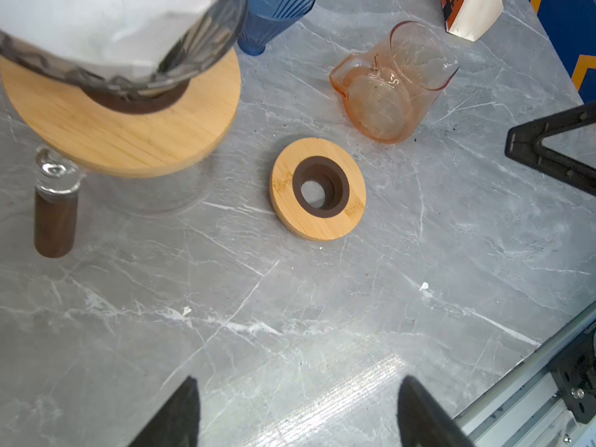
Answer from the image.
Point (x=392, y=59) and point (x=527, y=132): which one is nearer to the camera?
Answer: point (x=527, y=132)
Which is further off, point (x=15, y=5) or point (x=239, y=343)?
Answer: point (x=239, y=343)
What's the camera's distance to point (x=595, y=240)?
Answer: 45.2 centimetres
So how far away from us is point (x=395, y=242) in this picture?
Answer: 34.4 centimetres
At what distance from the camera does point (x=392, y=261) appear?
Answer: 33.7 centimetres
